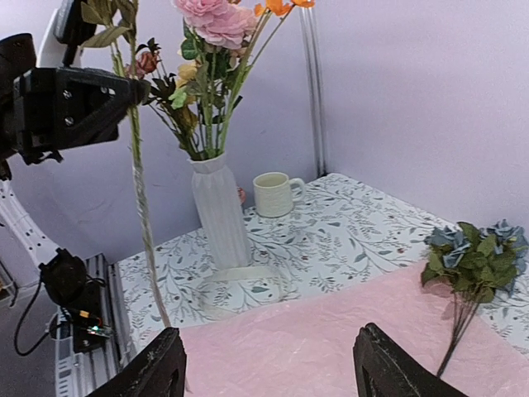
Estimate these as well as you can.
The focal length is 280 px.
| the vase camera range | 472mm |
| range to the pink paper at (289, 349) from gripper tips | 330mm |
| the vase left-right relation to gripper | left |
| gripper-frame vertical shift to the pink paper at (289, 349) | down: 275mm |
